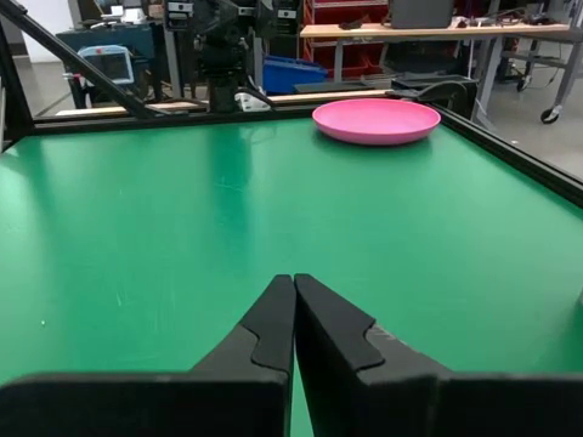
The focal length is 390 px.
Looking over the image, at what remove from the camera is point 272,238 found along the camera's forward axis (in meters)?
0.376

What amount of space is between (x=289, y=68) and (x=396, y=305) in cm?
302.3

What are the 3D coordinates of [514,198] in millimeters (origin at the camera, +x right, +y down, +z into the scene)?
(243, -22, 452)

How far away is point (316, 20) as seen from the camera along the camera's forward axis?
3576 mm

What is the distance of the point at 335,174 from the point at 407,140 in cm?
14.2

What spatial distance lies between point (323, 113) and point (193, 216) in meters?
0.349

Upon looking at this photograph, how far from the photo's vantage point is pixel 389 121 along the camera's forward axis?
658 mm

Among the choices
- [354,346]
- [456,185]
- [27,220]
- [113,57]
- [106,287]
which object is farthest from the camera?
[113,57]

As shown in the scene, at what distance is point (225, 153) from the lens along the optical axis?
0.576 meters

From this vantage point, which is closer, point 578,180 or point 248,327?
point 248,327

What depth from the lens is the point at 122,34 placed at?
105.36 inches

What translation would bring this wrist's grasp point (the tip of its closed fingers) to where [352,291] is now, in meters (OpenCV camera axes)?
(0.047, 0.039, 0.202)

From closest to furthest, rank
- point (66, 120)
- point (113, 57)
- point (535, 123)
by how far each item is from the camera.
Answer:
point (66, 120) < point (113, 57) < point (535, 123)

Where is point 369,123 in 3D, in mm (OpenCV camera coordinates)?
(127, -157, 659)

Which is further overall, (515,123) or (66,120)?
(515,123)

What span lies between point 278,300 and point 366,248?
287mm

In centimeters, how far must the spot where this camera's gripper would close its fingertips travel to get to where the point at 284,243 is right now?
26.1

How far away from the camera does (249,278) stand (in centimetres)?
32.3

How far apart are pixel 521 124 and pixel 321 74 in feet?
5.463

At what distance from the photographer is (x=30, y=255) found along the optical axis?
1.133 ft

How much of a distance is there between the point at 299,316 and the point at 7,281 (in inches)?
13.09

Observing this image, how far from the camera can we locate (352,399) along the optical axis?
62mm

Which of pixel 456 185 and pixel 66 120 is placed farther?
pixel 66 120

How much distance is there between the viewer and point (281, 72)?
3.074 meters

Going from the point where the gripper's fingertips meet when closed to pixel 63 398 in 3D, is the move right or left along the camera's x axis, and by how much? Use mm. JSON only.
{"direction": "left", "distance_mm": 20}

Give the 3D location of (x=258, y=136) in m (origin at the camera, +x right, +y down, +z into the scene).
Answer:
(-0.056, -0.134, 0.641)

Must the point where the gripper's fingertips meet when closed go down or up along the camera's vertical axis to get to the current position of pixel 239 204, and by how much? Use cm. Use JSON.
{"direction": "up", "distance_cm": 3.4}
